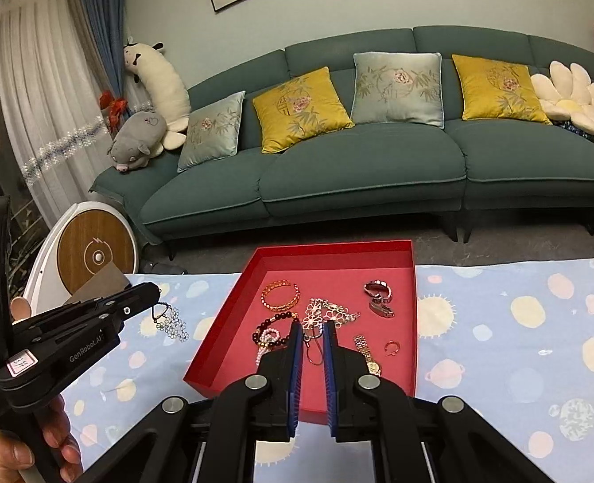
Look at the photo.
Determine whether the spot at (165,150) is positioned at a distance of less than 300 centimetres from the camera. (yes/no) yes
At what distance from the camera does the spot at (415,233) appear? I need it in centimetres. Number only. 103.0
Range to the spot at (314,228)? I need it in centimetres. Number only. 128.0
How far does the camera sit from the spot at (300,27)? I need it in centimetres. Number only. 121.9
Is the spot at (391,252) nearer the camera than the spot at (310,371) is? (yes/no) no
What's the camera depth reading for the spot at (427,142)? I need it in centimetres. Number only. 80.7
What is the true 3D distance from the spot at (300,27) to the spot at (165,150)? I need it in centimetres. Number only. 105.5
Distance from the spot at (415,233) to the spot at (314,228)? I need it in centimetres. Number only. 47.0
